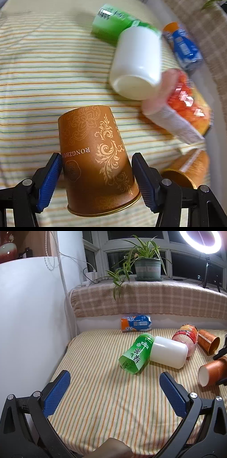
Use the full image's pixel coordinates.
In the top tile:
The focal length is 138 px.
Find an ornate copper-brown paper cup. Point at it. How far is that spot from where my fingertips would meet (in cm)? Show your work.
Where the fingertips would meet: pixel (98, 157), depth ≈ 12.9 cm
Ornate copper-brown paper cup: pixel (97, 161), depth ≈ 9.2 cm
Ahead = object depth - fingertip depth = 9.2 - 12.9 = -3.7 cm
Right of the fingertips ≈ -0.1 cm
Down from the fingertips ≈ -0.8 cm
Total distance = √(ahead² + right² + down²) = √((-3.7)² + (-0.1)² + (-0.8)²) = 3.8 cm
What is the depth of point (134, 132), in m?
0.191
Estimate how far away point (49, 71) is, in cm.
17.5
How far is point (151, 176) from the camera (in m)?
0.079
